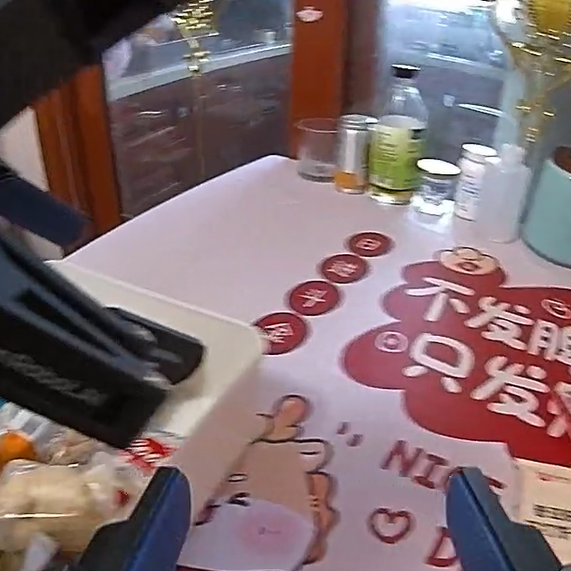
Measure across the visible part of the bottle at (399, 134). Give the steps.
True span ~ 7.0 cm
Edge pixels: (371, 130), (422, 138)
Span in pixels = sqrt((422 - 371)**2 + (138 - 130)**2) = 52 px
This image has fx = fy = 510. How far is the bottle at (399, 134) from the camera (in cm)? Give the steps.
Depth = focal length * true span / span in pixels = 510 * 7.0 / 52 = 68.7 cm
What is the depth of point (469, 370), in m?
0.46
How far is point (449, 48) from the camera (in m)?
0.64
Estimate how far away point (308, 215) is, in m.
0.68
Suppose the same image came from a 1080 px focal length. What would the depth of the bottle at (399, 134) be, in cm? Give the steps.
Depth = focal length * true span / span in pixels = 1080 * 7.0 / 52 = 145.4 cm
